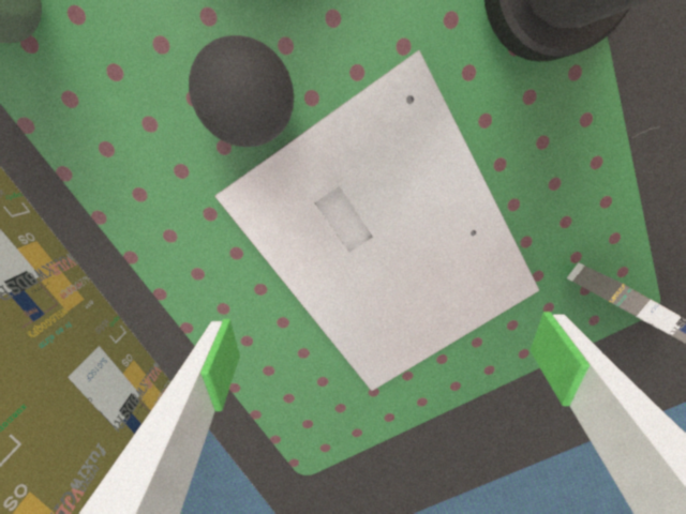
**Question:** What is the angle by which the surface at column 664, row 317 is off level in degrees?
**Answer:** approx. 0°

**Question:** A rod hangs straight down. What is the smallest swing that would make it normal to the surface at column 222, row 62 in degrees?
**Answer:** approx. 25°

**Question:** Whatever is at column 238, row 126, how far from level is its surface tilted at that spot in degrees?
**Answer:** approx. 39°

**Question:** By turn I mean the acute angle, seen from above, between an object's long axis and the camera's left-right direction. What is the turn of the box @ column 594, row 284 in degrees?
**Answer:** approx. 28°

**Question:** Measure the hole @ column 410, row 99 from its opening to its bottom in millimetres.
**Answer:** approx. 6 millimetres

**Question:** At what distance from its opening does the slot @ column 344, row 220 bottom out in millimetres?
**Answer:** approx. 7 millimetres

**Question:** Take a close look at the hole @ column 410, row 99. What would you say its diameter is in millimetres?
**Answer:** approx. 5 millimetres

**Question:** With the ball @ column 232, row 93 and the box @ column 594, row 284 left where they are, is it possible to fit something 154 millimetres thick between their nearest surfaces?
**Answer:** yep

